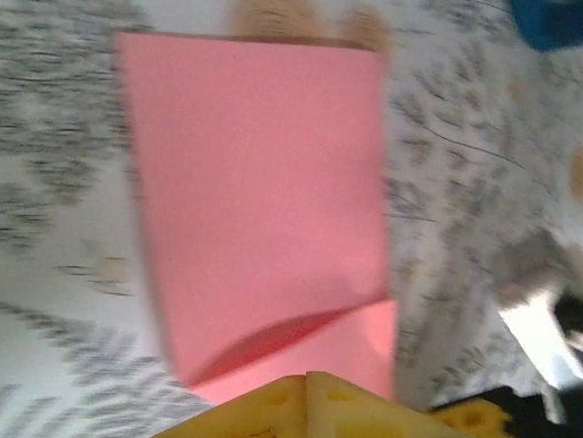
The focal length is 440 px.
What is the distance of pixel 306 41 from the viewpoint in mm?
158

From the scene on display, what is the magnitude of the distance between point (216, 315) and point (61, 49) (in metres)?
0.086

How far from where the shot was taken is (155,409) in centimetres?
13.1

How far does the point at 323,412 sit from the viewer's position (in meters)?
0.072

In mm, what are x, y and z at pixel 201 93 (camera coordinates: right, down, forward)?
(-27, -38, 136)

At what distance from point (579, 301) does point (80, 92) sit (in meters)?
0.146

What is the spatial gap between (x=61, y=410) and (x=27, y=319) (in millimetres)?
27

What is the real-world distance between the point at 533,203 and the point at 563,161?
0.048 m

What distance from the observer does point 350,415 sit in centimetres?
7.1

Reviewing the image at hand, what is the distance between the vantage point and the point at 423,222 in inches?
8.01

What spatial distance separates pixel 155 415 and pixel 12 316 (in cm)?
5.0

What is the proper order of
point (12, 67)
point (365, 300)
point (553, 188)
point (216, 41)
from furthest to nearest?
point (553, 188) → point (365, 300) → point (216, 41) → point (12, 67)

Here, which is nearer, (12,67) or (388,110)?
(12,67)

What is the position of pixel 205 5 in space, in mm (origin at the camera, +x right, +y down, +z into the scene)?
(-26, -64, 135)

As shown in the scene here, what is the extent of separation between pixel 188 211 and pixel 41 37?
57 mm

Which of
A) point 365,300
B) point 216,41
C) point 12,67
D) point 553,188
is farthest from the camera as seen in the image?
point 553,188

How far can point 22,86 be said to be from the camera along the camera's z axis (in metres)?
0.108

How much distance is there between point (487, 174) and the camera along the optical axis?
0.769ft

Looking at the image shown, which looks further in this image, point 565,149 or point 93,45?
point 565,149

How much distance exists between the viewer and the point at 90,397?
0.120 metres

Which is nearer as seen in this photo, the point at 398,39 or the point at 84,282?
the point at 84,282

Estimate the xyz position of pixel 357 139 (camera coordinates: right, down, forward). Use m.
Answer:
(0.026, -0.031, 0.176)

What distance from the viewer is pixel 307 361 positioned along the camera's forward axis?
16.5 cm
